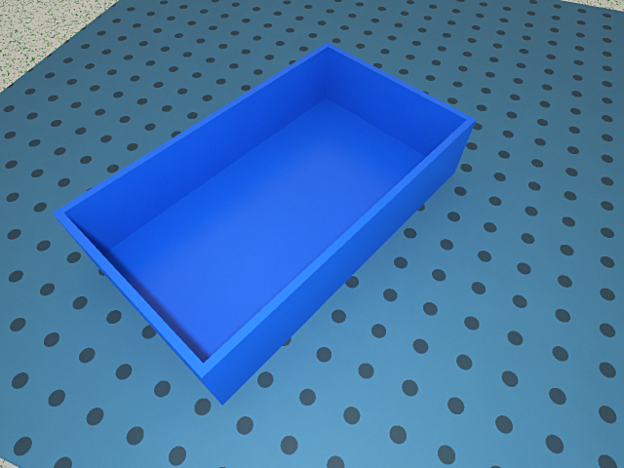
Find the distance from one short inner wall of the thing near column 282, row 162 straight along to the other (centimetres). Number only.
36.0
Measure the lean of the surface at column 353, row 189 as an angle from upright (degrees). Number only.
90
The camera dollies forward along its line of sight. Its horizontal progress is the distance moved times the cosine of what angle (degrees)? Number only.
56
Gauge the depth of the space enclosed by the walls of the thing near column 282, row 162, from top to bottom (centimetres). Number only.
7.8
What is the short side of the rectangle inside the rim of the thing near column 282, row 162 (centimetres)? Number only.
20.1
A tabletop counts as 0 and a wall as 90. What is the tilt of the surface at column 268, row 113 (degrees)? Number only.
90
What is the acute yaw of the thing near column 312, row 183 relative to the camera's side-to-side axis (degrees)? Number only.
47
